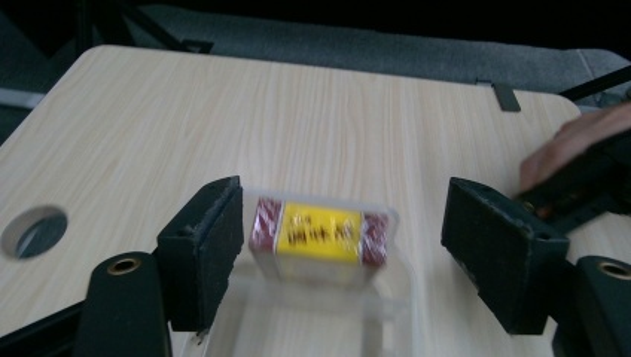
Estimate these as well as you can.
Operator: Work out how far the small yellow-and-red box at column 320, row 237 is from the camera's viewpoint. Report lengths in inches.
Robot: 5.3 in
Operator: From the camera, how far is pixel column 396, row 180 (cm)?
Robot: 30.8 cm
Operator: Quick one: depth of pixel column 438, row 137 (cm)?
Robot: 34.2 cm
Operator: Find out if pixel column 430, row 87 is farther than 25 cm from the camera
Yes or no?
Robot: Yes
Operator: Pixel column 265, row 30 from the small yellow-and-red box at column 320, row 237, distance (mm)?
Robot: 1629 mm
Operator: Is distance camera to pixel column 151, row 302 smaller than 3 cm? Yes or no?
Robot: No
